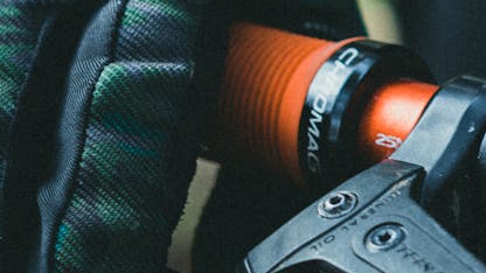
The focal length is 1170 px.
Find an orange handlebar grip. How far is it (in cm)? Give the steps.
Position in the image: (264, 97)
Endpoints: (248, 165), (282, 32)
Apparent span = √((282 - 248)² + (165 - 32)²) = 137 px
True span ≈ 3.3 cm
Distance = focal length · true span / apparent span = 1170 · 3.3 / 137 = 28.2 cm
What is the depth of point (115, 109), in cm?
25.5
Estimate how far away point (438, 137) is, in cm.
25.0
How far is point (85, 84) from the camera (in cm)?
25.6
